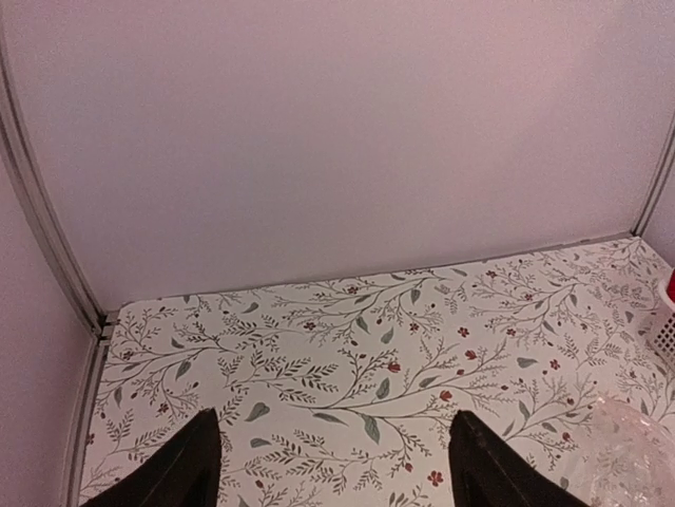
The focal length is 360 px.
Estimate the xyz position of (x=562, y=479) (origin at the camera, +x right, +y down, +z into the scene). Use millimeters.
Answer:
(256, 257, 289)

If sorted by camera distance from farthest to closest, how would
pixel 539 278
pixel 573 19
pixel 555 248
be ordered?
1. pixel 555 248
2. pixel 539 278
3. pixel 573 19

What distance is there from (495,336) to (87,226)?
59.1cm

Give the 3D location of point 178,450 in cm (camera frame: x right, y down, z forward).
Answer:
(-3.6, 4.6, 6.9)

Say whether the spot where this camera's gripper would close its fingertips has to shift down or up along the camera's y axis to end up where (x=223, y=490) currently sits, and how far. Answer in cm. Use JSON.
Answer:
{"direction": "down", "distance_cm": 19.6}

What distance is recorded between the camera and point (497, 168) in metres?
0.509

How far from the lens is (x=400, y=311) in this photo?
19.87 inches

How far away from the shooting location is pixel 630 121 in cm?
50.3

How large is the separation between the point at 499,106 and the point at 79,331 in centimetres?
71.3

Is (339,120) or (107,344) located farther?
(107,344)

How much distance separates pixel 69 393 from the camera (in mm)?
384

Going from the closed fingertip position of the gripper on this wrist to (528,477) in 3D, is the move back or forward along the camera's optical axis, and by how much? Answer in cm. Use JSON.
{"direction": "back", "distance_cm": 3.7}

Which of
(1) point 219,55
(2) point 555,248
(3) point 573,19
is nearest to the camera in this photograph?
(1) point 219,55

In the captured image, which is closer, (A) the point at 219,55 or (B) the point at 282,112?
(A) the point at 219,55

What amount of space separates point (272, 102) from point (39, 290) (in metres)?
0.396

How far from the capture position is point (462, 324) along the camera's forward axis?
18.95 inches

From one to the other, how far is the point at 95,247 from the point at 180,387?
9.28 inches

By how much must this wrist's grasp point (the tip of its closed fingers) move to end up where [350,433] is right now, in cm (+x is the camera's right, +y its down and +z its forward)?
(1.8, 15.0, 26.5)

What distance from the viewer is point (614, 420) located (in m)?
0.333

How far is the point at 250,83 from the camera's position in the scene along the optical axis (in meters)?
0.371

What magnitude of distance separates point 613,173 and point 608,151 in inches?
2.68

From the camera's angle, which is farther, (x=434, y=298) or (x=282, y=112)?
(x=434, y=298)

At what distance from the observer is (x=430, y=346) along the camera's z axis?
45.2 centimetres

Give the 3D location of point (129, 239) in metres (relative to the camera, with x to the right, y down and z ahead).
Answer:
(-0.286, -0.013, 0.448)

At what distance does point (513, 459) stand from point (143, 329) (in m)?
0.520

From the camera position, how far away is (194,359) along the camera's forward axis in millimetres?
433

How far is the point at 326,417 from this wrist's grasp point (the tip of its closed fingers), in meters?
0.314
